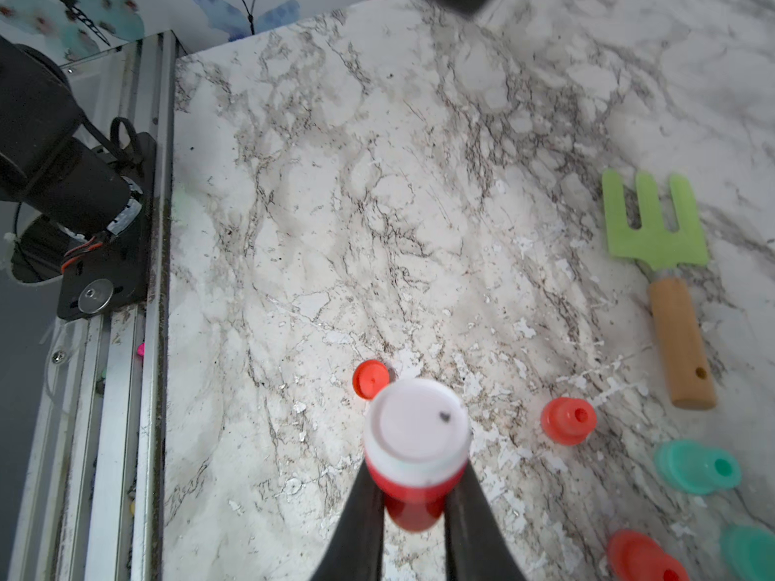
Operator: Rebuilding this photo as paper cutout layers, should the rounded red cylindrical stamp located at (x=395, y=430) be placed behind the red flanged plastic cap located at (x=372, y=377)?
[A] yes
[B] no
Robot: [B] no
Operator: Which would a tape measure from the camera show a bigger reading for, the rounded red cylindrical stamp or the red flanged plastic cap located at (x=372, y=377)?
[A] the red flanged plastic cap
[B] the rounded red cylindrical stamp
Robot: [A] the red flanged plastic cap
